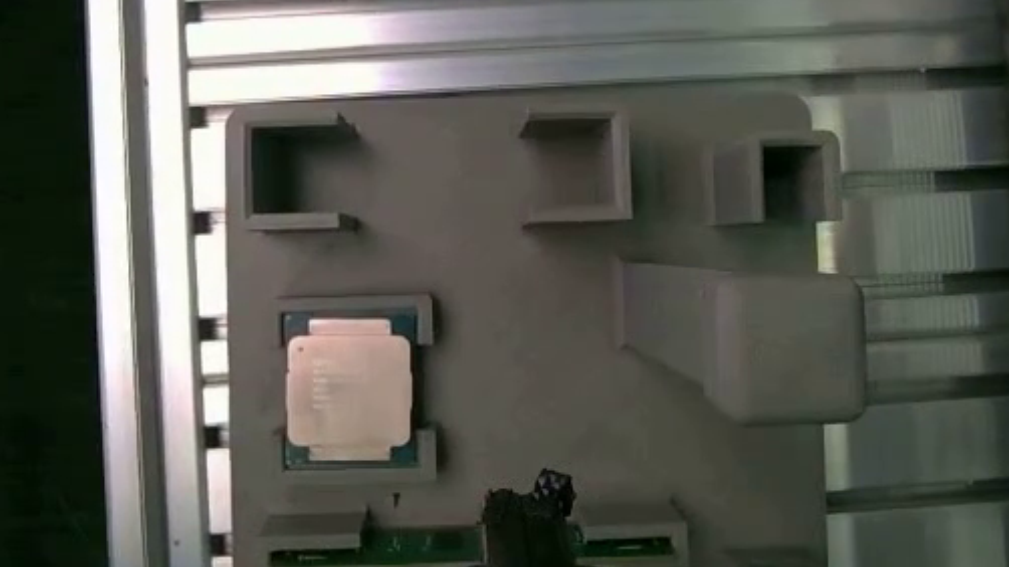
### Any idea how wide the small square silver-topped cpu at x=346, y=374 is? Tell me briefly.
Looks like 0.043 m.

### Checking: how far is the small square silver-topped cpu at x=346, y=374 from my camera right now? Tell me briefly.
The depth is 0.276 m.

